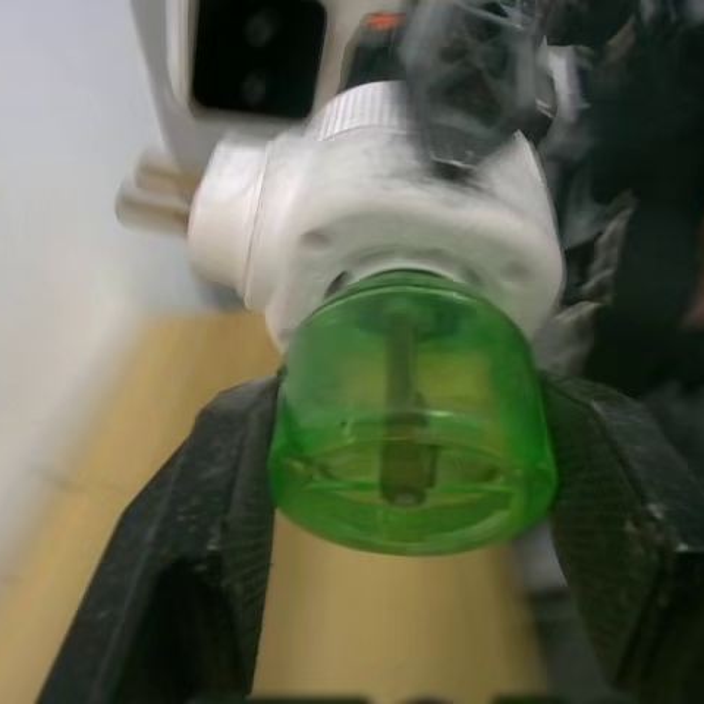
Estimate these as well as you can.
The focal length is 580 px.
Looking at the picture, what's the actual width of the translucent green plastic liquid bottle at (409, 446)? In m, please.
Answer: ~0.038 m
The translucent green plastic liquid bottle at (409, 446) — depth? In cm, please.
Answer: ~7.5 cm
